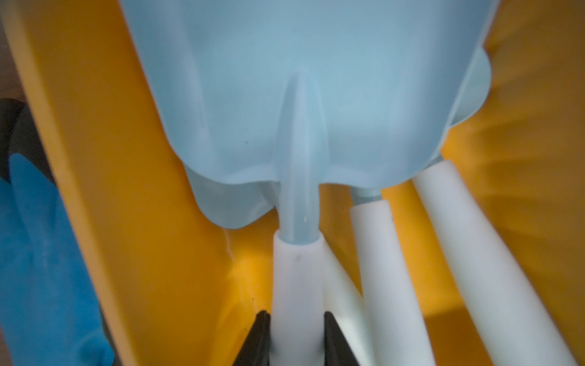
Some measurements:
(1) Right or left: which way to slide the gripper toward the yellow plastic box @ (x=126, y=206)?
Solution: left
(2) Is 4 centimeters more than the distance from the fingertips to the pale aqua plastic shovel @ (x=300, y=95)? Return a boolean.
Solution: false
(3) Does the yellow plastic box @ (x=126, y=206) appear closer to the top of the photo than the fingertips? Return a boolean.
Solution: true
